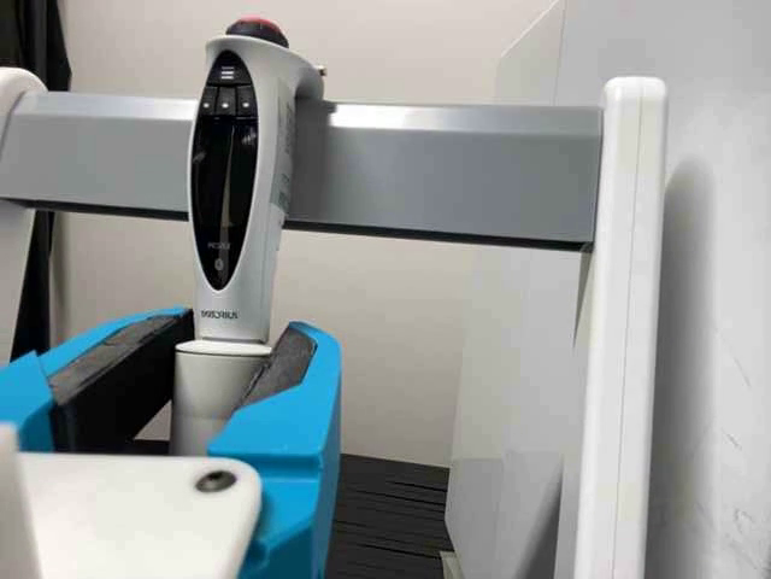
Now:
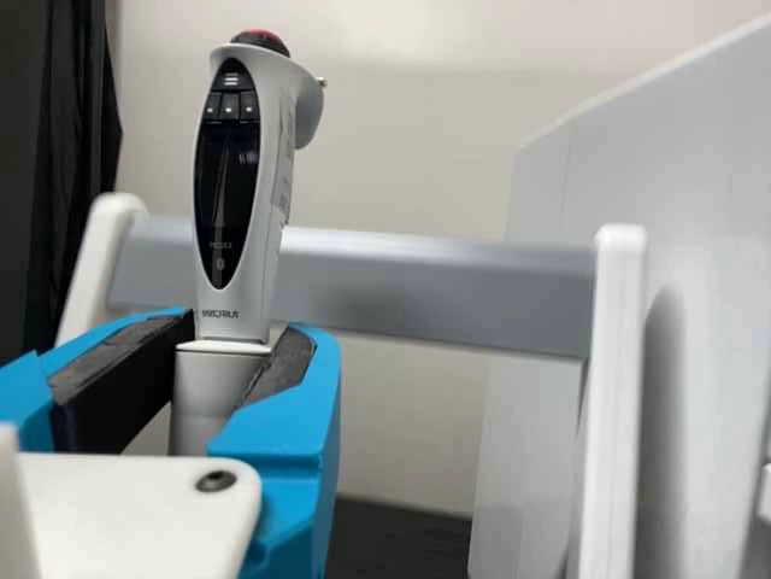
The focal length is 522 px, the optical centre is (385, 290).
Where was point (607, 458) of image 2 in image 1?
[618, 360]
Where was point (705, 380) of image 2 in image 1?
[740, 261]
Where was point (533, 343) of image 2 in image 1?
[524, 227]
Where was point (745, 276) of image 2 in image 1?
out of view
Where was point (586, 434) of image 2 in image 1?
[590, 334]
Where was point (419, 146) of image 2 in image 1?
[395, 82]
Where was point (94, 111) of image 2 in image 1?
[37, 48]
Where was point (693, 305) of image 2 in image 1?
[724, 172]
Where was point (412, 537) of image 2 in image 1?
[390, 491]
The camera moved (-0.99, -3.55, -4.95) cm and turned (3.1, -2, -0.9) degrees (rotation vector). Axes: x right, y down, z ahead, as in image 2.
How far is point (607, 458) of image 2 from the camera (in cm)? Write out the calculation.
Match in image 1: (618, 360)
Lens distortion: small
With the camera's turn undone = (618, 360) rotated by (-3.1, 2, 0.9) degrees = (641, 394)
Shift in y = 394 - 458 = -64 px
Pixels from centre = 394 - 290 = 104 px
Depth = (focal length * move down - pixels from centre * move ahead) / shift = (522 * (-3.55) - 104 * (-4.95)) / (-64) = (-1853.1 - (-514.8)) / (-64) = -1338.3 / (-64) = 20.9 cm
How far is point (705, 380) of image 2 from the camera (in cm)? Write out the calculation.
Match in image 1: (740, 261)
Lens distortion: small
With the camera's turn undone = (740, 261) rotated by (-3.1, 2, 0.9) degrees = (767, 295)
Shift in y = 295 - 380 = -85 px
Pixels from centre = 295 - 290 = 5 px
Depth = (focal length * move down - pixels from centre * move ahead) / shift = (522 * (-3.55) - 5 * (-4.95)) / (-85) = (-1853.1 - (-24.75)) / (-85) = -1828.35 / (-85) = 21.5 cm
